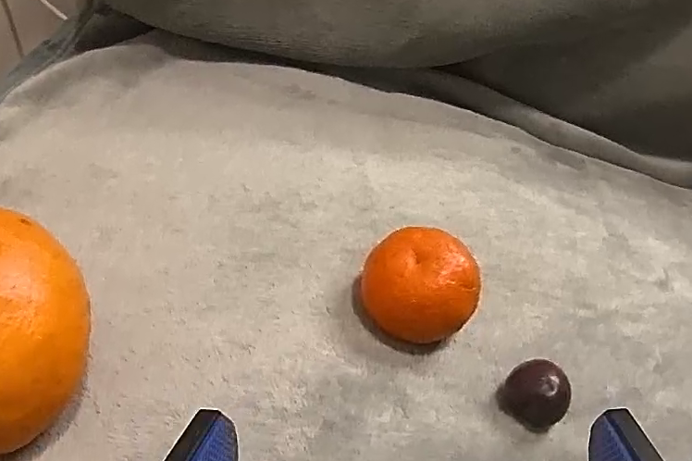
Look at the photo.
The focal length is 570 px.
Which of these is tinier in real life, the mandarin or the dark plum?
dark plum
Pretend the robot grabs the dark plum and brings it to the mandarin. Does the gripper carry it left or right in the frame?
left
To head to the dark plum, should the mandarin move down or up in the image?
down
